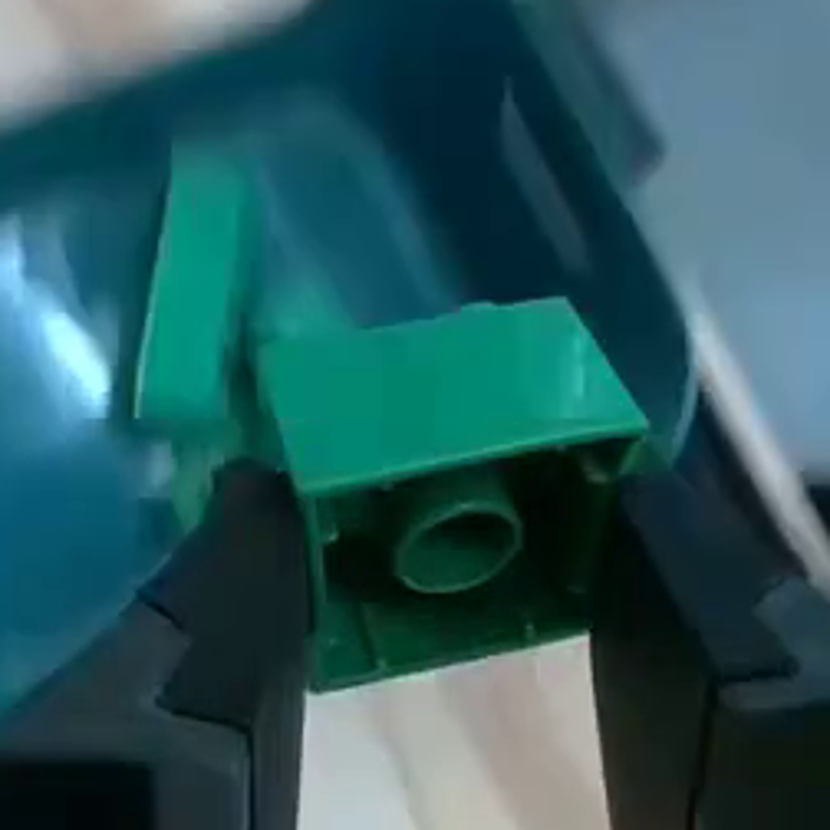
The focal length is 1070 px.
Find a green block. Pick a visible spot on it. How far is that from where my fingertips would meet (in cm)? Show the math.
Where the fingertips would meet: pixel (393, 512), depth ~ 10.9 cm
Green block: pixel (456, 423), depth ~ 9.7 cm
Forward = object depth - fingertip depth = 9.7 - 10.9 = -1.2 cm
Right of the fingertips ~ 0.5 cm
Down from the fingertips ~ -1.0 cm
Distance = sqrt(forward**2 + right**2 + down**2) = sqrt((-1.2)**2 + 0.5**2 + (-1.0)**2) = 1.6 cm
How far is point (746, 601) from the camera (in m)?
0.073
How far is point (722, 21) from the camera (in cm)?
148.3
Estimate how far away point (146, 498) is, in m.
0.260
